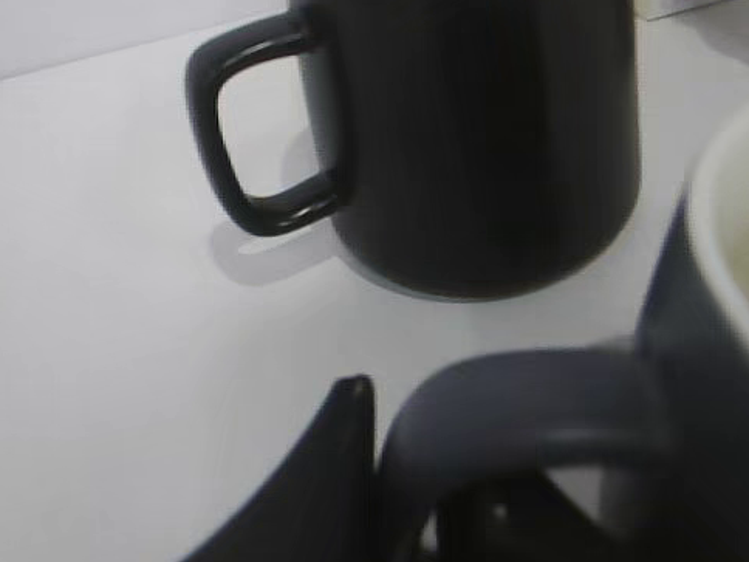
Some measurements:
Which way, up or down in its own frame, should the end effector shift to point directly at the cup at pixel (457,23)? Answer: Up.
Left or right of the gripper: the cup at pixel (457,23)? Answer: Right.
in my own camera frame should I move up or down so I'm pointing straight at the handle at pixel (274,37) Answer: Up.
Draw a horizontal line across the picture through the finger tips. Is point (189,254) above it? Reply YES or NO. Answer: YES.
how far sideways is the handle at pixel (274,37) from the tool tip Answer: 0.03 m left.
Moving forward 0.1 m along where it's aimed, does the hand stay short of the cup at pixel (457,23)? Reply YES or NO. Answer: NO.
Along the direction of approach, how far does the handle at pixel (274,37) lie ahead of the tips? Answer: 0.08 m.
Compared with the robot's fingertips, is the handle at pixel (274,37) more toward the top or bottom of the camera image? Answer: Top.
